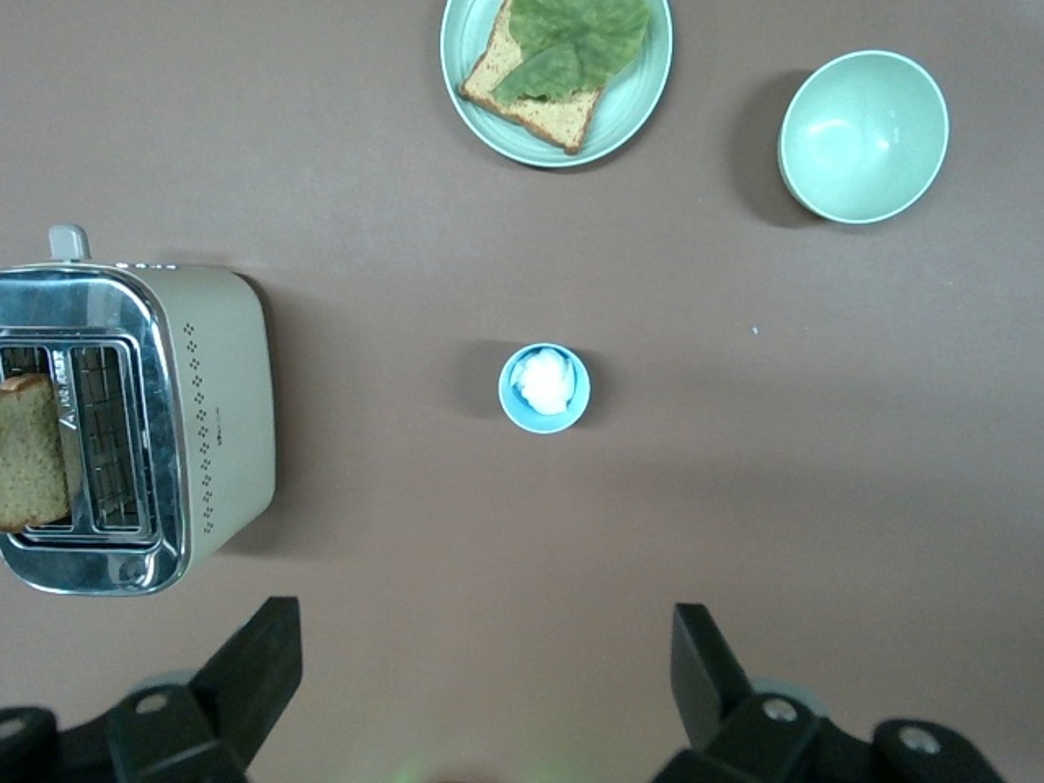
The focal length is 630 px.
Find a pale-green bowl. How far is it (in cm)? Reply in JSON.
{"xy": [865, 134], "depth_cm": 54.9}
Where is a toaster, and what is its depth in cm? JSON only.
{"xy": [150, 349], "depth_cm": 44.5}
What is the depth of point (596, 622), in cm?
65.4
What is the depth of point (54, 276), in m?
0.440
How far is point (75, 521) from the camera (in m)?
0.475
